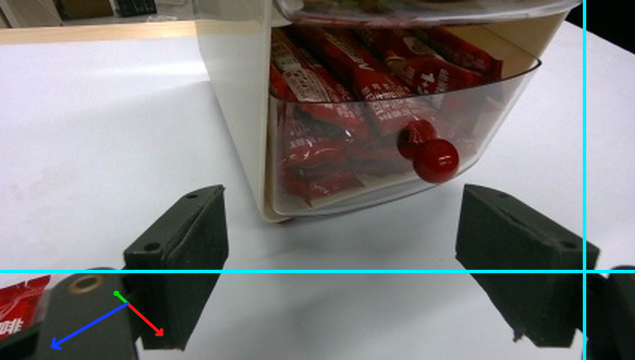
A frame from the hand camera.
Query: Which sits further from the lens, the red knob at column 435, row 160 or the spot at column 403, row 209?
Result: the spot at column 403, row 209
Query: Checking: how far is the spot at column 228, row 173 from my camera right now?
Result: ~18.6 cm
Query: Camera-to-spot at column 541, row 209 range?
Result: ~19.4 cm
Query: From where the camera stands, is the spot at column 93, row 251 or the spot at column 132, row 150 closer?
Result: the spot at column 93, row 251
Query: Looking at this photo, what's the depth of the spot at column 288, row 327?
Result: ~13.2 cm
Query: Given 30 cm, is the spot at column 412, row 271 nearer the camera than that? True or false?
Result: true
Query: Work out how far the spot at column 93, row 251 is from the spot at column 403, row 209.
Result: ~15.4 cm
